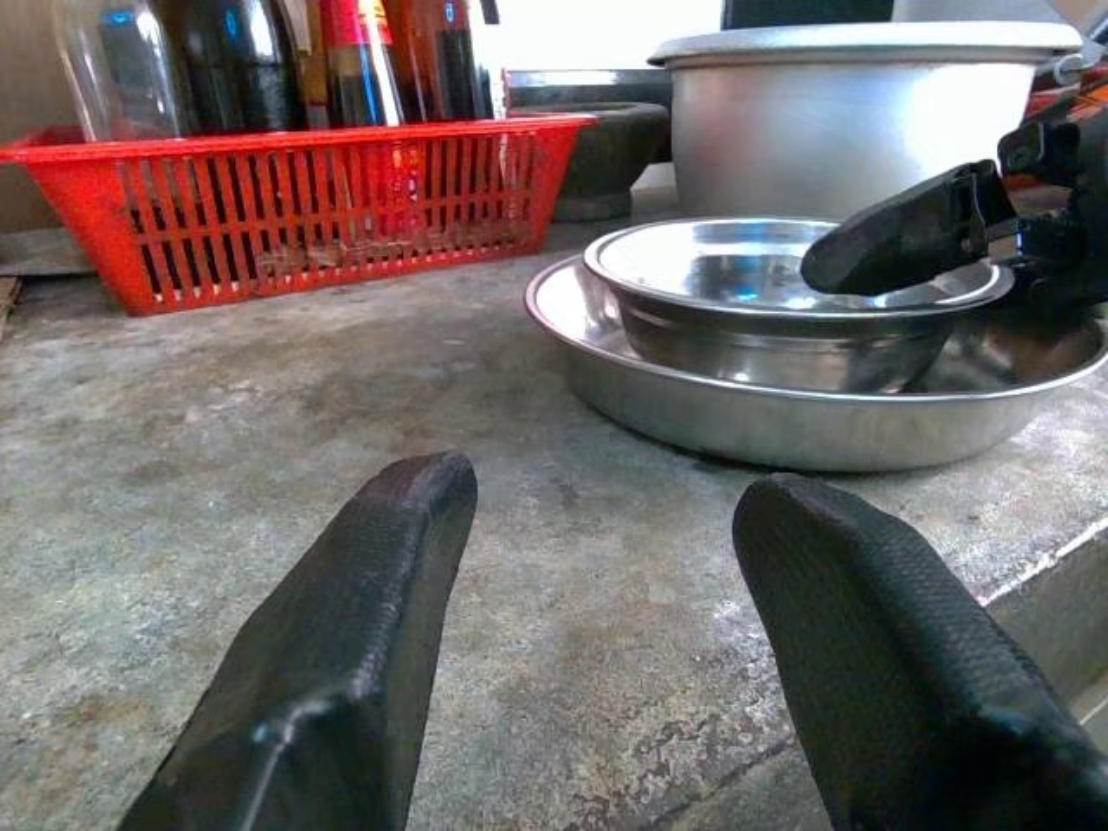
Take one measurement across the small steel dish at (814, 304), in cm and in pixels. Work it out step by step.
True span ≈ 10.6 cm
Opposite edges: (614, 293), (960, 313)
Span in the image = √((960 − 614)² + (313 − 293)²) = 347 px
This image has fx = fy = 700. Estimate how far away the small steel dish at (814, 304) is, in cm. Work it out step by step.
Distance from the camera = focal length × true span ÷ span in the image = 700 × 10.6 ÷ 347 = 21.4 cm
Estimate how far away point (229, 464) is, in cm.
21.7
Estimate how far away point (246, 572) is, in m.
0.168
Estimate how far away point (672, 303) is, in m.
0.222
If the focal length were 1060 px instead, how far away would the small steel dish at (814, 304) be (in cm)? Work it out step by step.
Distance from the camera = focal length × true span ÷ span in the image = 1060 × 10.6 ÷ 347 = 32.4 cm
